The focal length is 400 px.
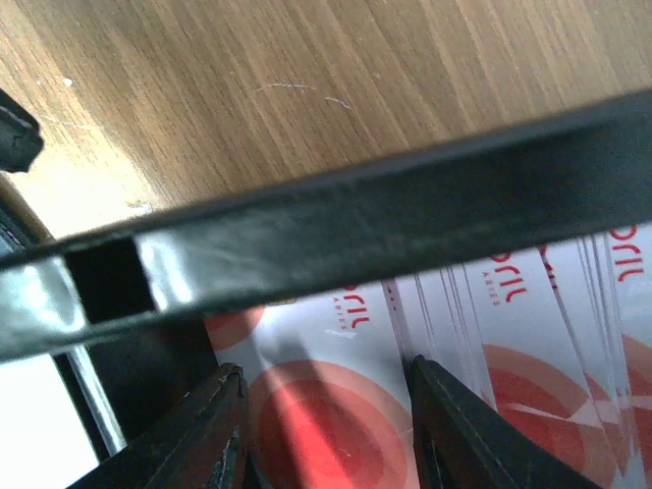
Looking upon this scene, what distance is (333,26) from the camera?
101mm

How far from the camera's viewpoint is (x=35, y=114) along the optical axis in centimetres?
11.2

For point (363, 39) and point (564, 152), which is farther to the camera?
point (363, 39)

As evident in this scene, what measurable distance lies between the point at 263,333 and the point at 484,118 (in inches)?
3.14

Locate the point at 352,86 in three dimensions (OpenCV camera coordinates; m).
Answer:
(0.007, -0.042, 0.103)

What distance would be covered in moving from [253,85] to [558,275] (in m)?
0.089

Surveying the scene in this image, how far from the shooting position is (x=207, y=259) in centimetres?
3.3

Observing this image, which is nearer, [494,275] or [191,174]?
[494,275]

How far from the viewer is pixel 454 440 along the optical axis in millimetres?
69

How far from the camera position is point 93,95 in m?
0.109

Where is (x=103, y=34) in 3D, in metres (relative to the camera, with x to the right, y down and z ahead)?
(-0.060, -0.057, 0.106)

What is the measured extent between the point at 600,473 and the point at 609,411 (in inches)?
0.70

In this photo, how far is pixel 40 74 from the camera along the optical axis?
109 millimetres

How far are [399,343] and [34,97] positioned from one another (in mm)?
121

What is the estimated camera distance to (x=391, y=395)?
0.100 metres

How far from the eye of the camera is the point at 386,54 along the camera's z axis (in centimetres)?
10.1

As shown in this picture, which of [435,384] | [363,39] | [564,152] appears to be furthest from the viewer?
[363,39]

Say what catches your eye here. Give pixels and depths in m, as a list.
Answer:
- red-and-white credit cards (306, 402): 0.105 m
- black tray (336, 239): 0.032 m
